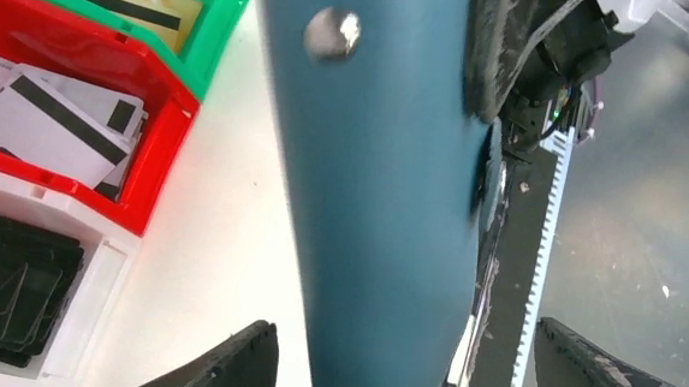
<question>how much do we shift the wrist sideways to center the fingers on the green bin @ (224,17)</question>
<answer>left 15.3cm</answer>
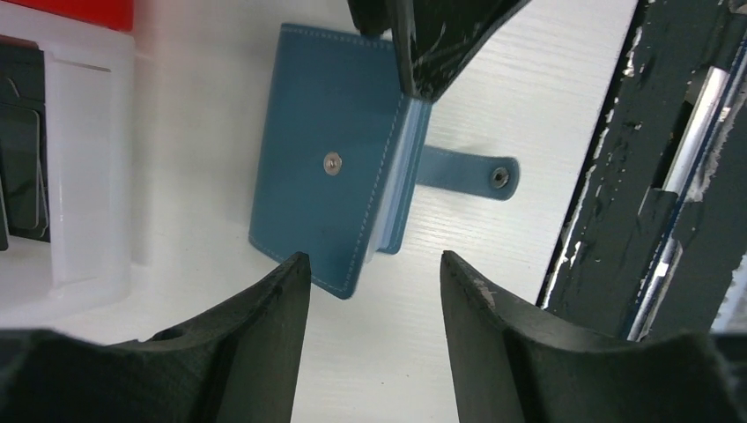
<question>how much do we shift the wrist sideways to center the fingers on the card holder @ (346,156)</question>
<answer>left 1.1cm</answer>
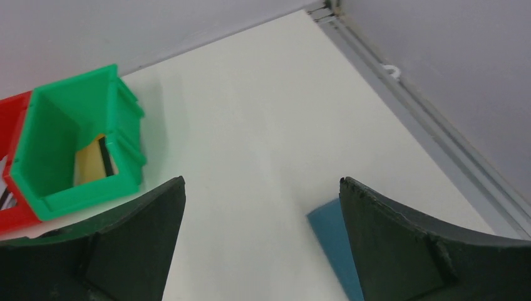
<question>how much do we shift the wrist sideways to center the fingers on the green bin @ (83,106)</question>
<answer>left 27.3cm</answer>
